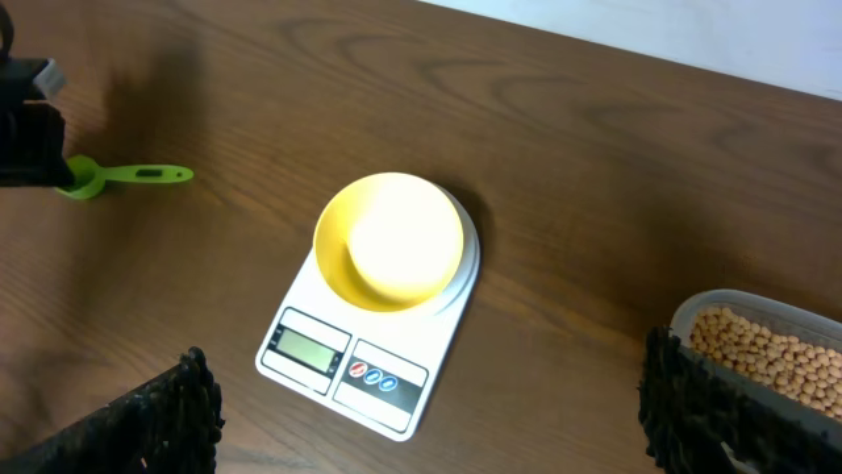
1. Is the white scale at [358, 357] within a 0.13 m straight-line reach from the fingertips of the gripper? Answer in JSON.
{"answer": false}
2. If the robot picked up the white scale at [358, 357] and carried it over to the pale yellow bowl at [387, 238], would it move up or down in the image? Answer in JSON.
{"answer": "up"}
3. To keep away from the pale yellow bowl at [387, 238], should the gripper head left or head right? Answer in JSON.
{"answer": "right"}
